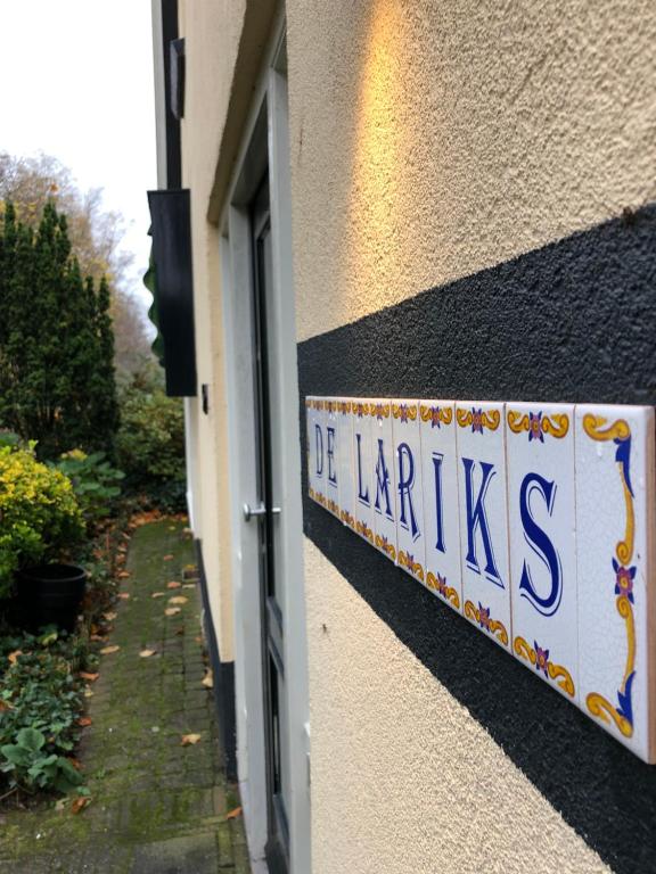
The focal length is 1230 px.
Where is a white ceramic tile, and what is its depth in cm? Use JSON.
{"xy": [616, 569], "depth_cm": 53.2}
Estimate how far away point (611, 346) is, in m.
0.549
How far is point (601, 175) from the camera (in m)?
0.548
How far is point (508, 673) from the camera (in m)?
0.646
